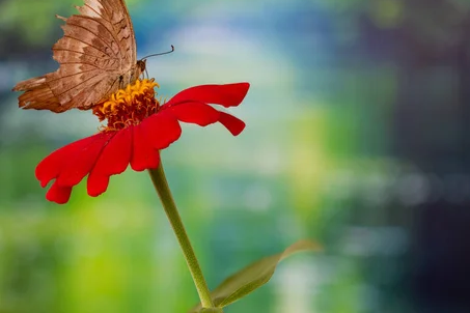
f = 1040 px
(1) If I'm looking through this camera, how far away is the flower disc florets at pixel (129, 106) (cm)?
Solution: It's roughly 29.0 centimetres from the lens.
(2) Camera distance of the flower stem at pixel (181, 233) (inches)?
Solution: I'd say 10.4 inches.
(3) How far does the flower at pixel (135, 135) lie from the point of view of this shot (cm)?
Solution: Roughly 26.3 centimetres from the viewpoint.
